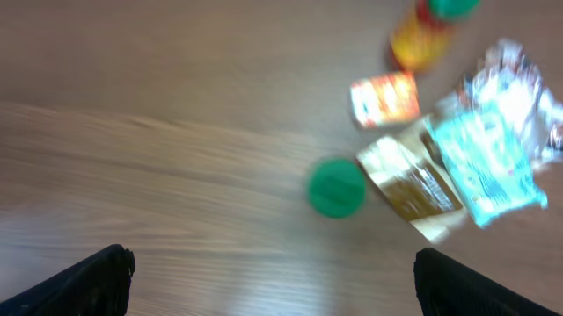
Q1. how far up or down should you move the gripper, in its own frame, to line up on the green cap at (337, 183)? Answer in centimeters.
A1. down by 8.7 cm

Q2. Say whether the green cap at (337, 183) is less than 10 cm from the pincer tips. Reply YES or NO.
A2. NO

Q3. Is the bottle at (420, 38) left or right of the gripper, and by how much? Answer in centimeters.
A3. right by 15.0 cm

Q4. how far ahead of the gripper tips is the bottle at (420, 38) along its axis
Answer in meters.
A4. 0.257 m

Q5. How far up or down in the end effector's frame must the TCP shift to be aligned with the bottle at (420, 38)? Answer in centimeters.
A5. up by 6.1 cm

